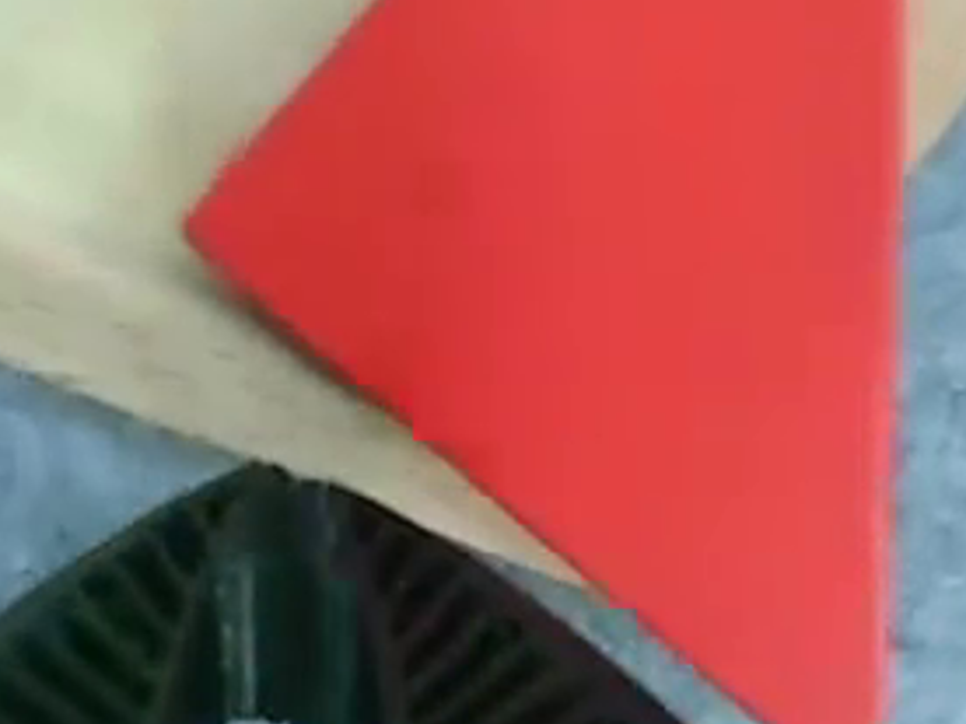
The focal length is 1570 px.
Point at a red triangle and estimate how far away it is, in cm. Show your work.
Position in the image: (579, 201)
Edges: (296, 97), (897, 115)
Span in pixels = √((897 − 296)² + (115 − 97)²) = 601 px
Actual span ≈ 3.9 cm
Depth = focal length × actual span / span in pixels = 1570 × 3.9 / 601 = 10.2 cm
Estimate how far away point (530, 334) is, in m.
0.110
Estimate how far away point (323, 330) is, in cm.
11.3
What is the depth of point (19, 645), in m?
0.100
